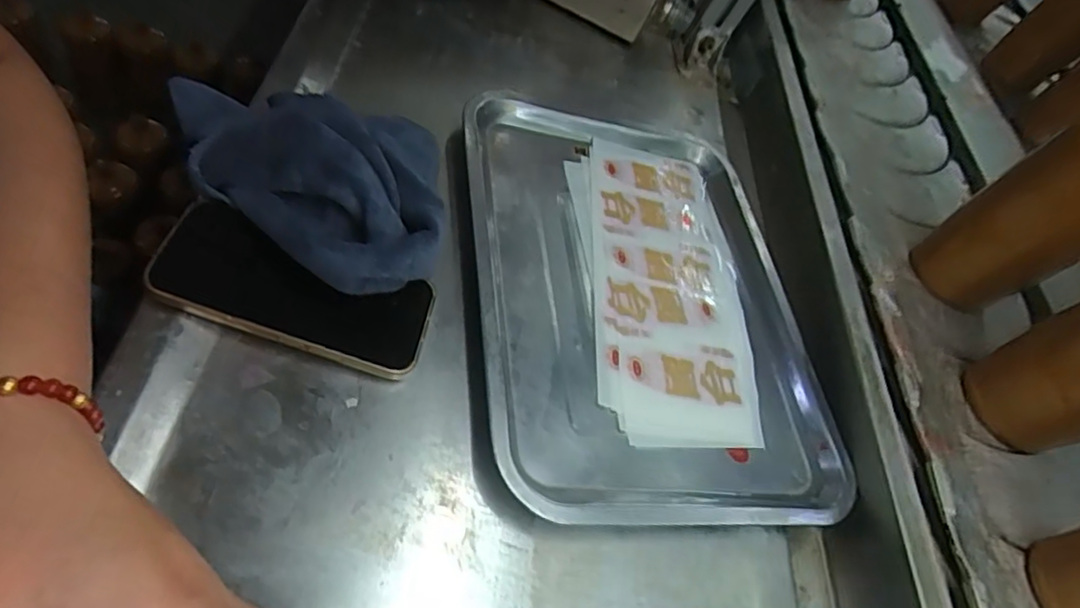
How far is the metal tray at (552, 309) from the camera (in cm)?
44.9
